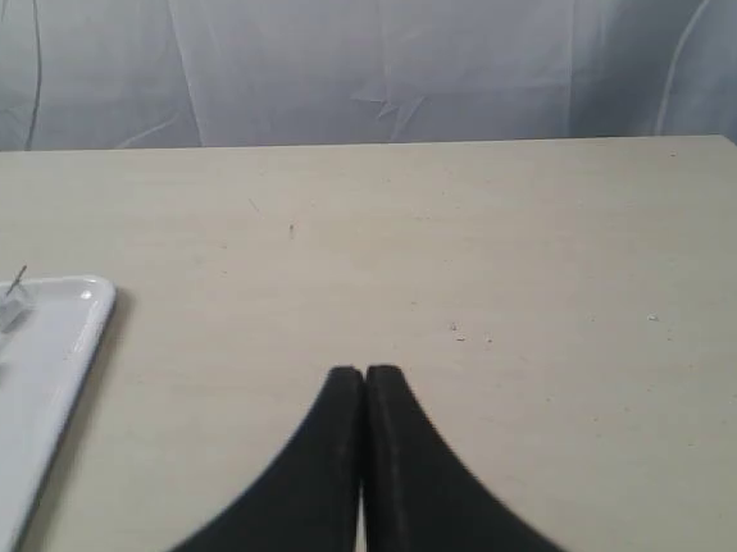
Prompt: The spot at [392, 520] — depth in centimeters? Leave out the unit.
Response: 7.2

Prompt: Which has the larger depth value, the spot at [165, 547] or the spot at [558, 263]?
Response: spot at [558, 263]

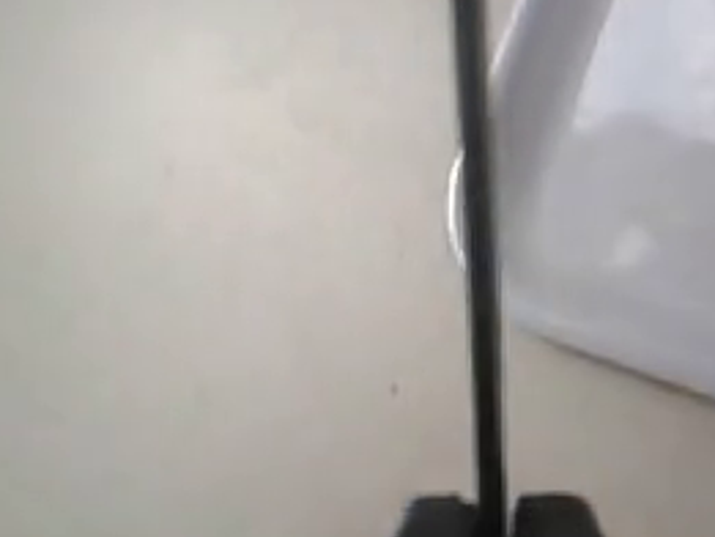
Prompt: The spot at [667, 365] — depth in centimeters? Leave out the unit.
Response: 26.7

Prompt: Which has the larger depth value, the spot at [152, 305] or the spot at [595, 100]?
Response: spot at [152, 305]

